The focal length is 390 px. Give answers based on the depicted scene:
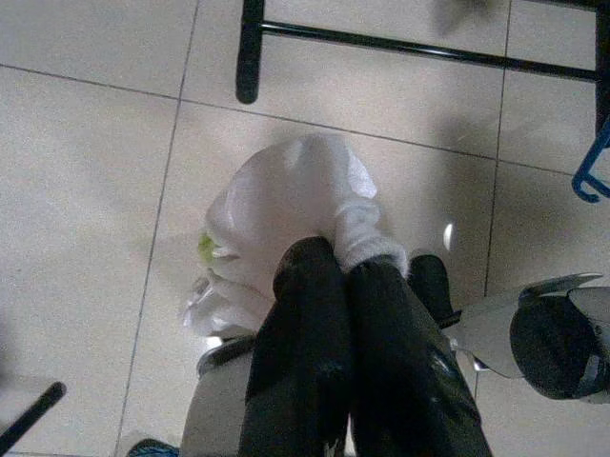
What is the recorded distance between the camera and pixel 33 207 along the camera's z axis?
622 mm

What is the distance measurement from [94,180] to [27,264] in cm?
17.3

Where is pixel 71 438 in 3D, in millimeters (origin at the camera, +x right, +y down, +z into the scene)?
(-384, 344, 622)

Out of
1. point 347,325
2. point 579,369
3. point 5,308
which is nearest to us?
point 347,325

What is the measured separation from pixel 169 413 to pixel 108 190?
37.9cm

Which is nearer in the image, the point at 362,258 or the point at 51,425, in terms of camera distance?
the point at 362,258

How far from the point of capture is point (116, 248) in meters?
0.63

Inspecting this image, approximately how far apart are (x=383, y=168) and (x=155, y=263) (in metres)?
0.42

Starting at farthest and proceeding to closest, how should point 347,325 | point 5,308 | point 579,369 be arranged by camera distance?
point 5,308 → point 579,369 → point 347,325

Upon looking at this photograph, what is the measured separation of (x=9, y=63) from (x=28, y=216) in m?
0.25

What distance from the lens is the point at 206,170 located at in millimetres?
645

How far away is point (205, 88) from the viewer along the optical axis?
2.119ft

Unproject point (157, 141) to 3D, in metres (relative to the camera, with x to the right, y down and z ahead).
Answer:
(-0.249, -0.144, 0.638)

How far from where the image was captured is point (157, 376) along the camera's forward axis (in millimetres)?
627

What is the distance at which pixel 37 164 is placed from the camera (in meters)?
0.62

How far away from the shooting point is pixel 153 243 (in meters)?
0.63

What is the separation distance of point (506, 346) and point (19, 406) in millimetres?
725

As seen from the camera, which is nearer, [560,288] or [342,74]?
[560,288]

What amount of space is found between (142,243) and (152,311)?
0.11 m

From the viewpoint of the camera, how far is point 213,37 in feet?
2.12

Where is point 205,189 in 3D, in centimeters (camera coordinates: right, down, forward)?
(-17.1, -6.3, 64.4)

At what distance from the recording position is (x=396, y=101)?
0.68 meters

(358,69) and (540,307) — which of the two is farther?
(358,69)
